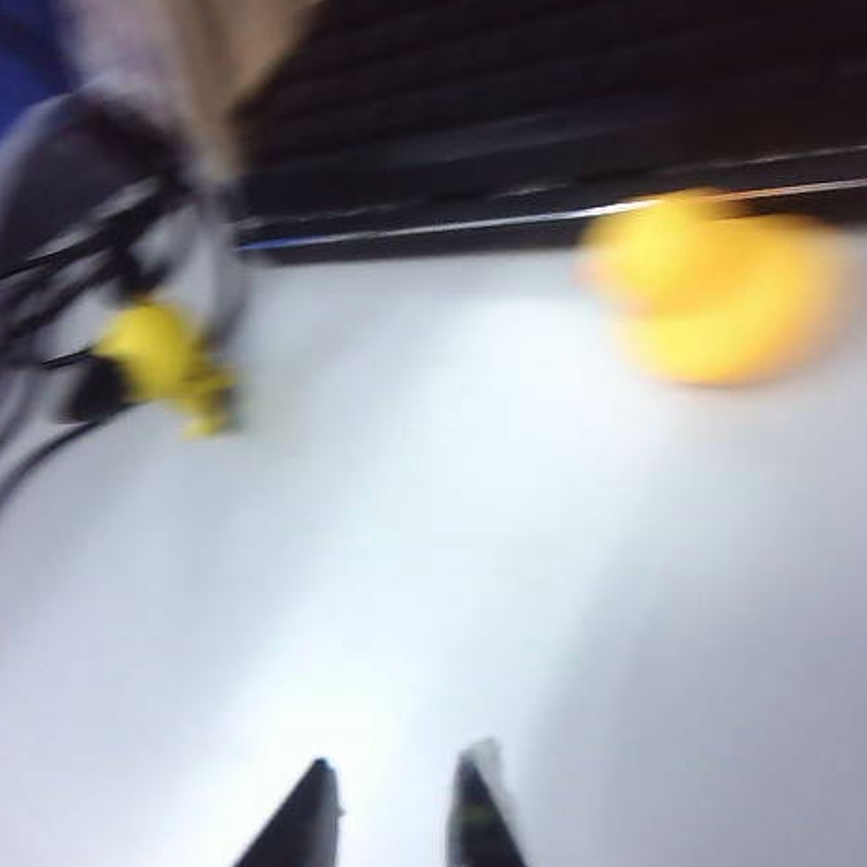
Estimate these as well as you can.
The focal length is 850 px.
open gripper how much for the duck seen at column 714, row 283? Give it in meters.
about 0.069 meters

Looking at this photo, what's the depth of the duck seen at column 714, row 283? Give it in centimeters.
about 19.9 centimeters

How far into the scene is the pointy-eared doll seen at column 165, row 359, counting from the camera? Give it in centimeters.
about 27.7 centimeters

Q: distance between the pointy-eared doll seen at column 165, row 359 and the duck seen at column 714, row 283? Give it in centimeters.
about 17.5 centimeters

